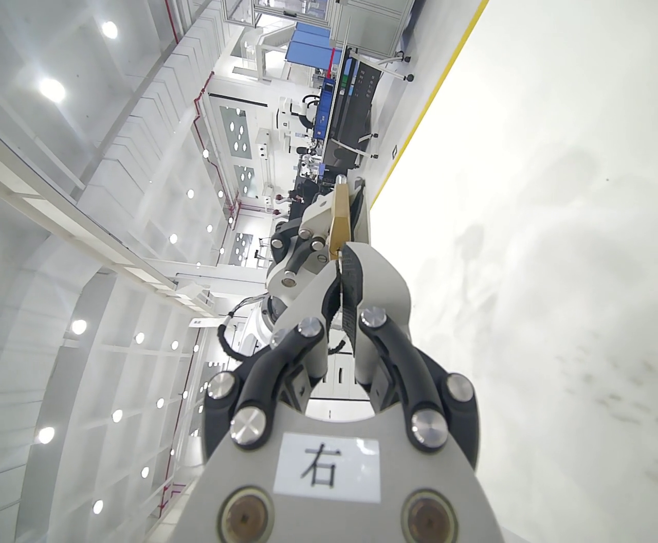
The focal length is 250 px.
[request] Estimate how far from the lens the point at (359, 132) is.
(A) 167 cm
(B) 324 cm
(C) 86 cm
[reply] (B) 324 cm
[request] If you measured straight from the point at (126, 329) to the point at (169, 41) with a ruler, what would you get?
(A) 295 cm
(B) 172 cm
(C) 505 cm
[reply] (C) 505 cm
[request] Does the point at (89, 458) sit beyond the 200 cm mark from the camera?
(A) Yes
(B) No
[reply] (A) Yes
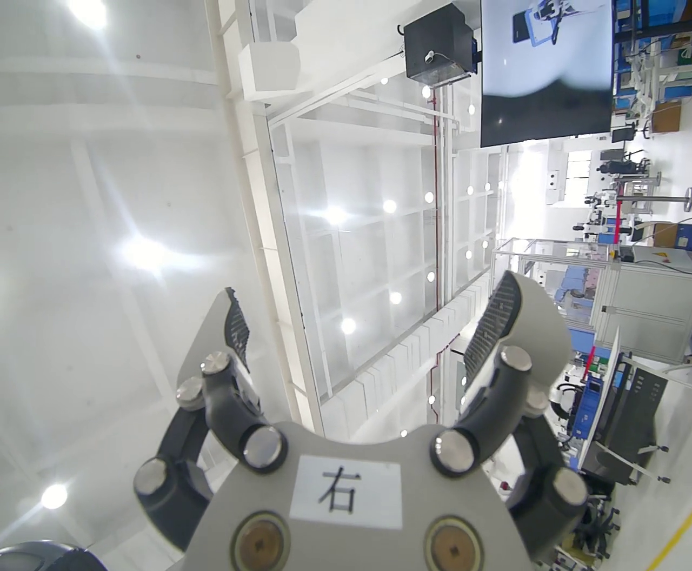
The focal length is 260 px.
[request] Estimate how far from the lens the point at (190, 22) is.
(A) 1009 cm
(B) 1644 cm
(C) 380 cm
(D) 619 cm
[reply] (C) 380 cm
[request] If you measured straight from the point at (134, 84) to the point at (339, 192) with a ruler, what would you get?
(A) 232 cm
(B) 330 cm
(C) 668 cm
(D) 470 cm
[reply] (B) 330 cm
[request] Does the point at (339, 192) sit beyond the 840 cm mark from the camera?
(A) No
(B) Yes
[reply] (A) No
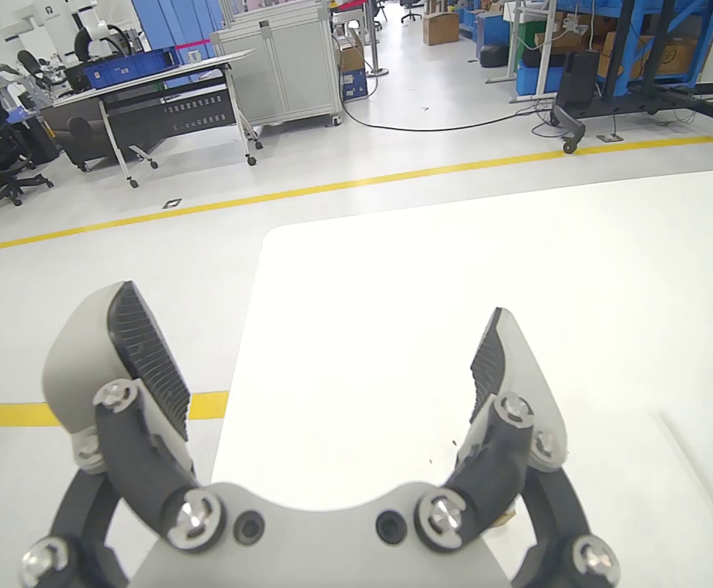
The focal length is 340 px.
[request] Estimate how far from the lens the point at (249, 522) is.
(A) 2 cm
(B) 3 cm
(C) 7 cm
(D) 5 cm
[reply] (C) 7 cm
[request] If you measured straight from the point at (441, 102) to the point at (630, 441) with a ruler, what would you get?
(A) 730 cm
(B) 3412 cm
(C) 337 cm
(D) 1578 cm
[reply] (C) 337 cm
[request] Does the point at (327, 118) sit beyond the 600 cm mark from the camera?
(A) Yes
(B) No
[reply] (B) No
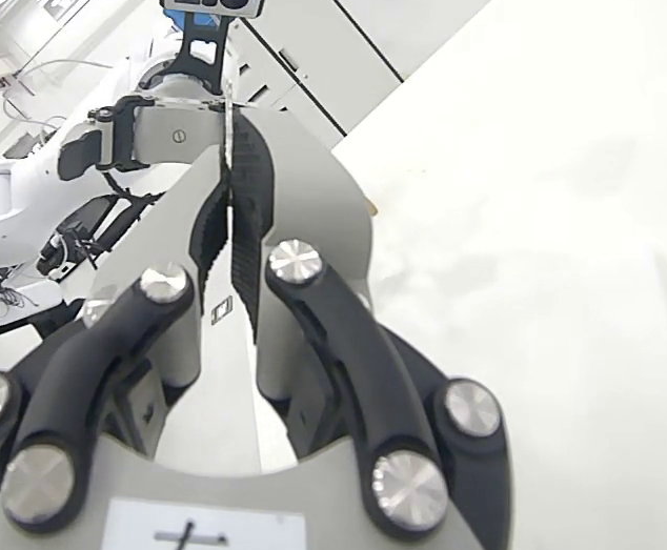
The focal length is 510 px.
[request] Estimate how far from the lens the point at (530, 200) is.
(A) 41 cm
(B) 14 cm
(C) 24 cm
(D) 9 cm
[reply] (A) 41 cm
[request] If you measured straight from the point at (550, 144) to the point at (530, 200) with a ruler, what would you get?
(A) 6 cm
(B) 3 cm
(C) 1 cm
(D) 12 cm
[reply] (A) 6 cm
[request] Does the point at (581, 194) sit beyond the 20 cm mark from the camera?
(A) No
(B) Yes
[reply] (B) Yes
